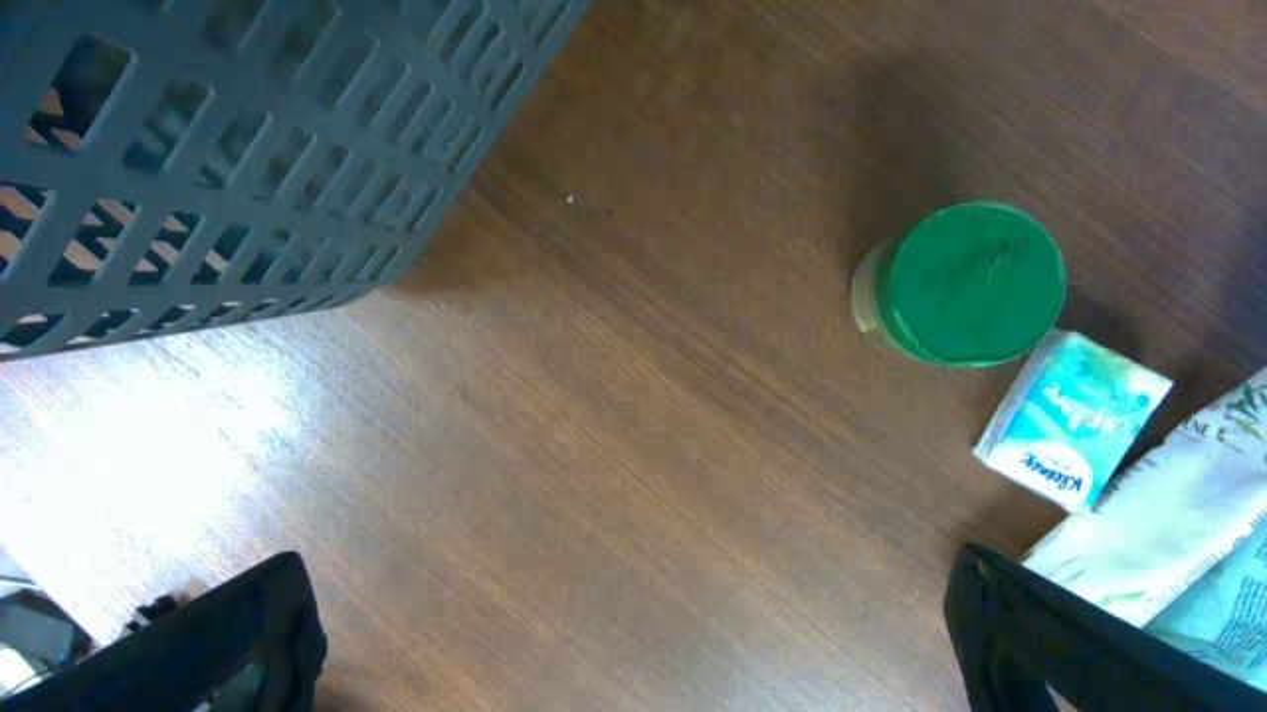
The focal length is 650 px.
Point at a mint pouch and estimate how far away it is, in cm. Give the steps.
Location: (1083, 396)
Opposite edges: (1029, 487), (1112, 352)
Apparent span = sqrt((1112 - 1029)**2 + (487 - 352)**2) = 158 px
Actual span ~ 7.3 cm
Distance = focal length * actual span / apparent span = 650 * 7.3 / 158 = 30.0 cm
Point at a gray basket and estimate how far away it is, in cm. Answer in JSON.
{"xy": [248, 137], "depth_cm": 18.6}
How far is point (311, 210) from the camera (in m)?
0.230
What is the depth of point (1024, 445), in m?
0.302
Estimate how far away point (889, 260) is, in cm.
26.3
